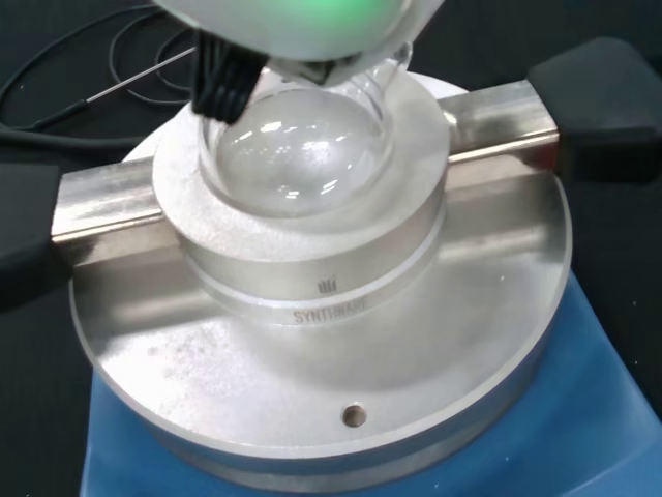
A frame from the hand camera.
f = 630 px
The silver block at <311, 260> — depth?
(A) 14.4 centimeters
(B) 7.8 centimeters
A
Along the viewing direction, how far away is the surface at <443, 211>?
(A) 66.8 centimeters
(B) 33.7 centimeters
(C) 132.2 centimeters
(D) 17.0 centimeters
D
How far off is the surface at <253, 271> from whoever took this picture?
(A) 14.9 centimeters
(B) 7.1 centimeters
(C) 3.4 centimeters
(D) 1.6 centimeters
A
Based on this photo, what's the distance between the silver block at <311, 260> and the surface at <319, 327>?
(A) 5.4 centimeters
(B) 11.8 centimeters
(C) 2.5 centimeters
C
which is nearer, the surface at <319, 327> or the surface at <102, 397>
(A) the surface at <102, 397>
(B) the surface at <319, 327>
B
